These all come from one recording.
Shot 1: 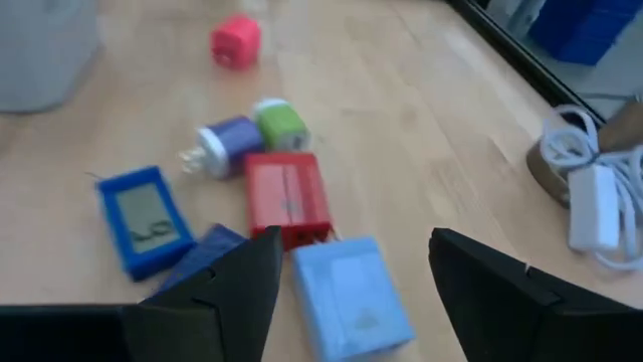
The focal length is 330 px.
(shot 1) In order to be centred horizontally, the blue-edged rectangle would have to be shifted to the right.
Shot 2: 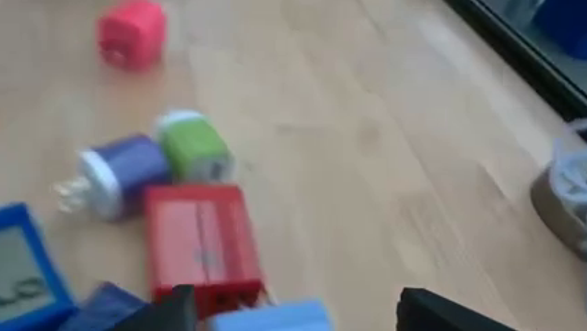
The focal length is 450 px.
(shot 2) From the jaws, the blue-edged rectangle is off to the left as seen in the photo.
